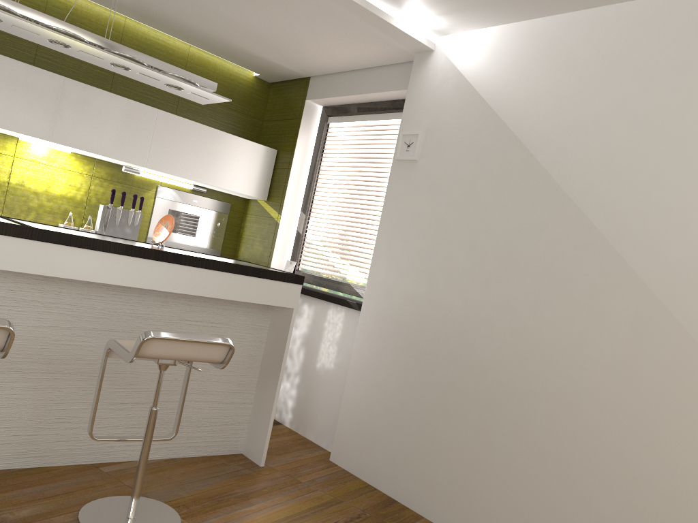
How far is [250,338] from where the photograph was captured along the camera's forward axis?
11.8 feet

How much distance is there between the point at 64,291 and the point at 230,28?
2.22 meters

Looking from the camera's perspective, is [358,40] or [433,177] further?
[358,40]

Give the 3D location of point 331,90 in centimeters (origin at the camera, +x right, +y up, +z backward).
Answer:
(-13, 132, -465)

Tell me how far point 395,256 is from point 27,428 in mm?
2159

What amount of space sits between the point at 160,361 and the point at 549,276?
1848 mm

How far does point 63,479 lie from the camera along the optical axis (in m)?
2.82

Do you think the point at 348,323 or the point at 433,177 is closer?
the point at 433,177

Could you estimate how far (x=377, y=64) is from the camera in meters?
4.23

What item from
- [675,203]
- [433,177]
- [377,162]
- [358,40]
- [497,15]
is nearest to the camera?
[675,203]

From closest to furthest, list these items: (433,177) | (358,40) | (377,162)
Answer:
(433,177) → (358,40) → (377,162)

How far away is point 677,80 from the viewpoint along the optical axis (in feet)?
8.68

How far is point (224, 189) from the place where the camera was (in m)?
4.80

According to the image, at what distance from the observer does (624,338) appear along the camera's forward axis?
264cm

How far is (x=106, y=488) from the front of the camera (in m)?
2.81

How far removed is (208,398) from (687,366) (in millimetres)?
2418

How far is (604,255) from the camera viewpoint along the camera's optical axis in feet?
9.06

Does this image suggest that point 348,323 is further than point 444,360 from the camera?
Yes

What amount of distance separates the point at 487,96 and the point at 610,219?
105cm

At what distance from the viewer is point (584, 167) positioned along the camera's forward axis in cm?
290

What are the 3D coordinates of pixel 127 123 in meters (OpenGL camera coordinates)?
(-1.54, 0.96, -4.20)

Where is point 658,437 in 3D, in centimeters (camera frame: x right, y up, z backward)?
(127, -72, -248)

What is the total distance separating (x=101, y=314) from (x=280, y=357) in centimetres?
103
